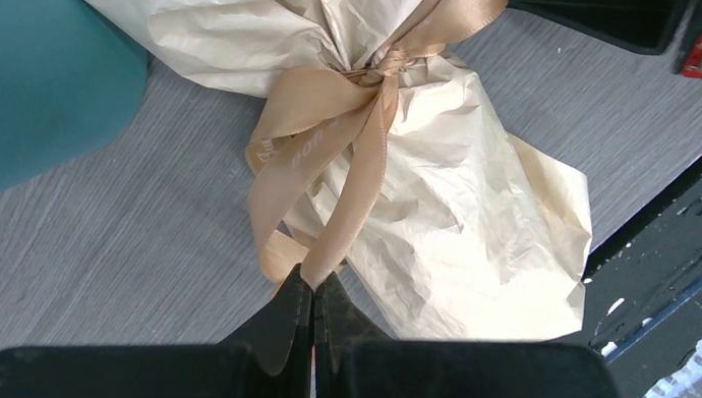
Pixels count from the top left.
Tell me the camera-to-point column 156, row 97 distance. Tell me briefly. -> Looks like 0.212 m.
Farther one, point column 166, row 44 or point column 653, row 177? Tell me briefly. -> Looks like point column 653, row 177.
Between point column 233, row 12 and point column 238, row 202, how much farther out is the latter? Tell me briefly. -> About 0.089 m.
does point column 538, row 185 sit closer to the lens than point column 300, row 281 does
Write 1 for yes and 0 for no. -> 0
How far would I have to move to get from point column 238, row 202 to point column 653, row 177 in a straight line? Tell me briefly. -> I get 0.233 m.
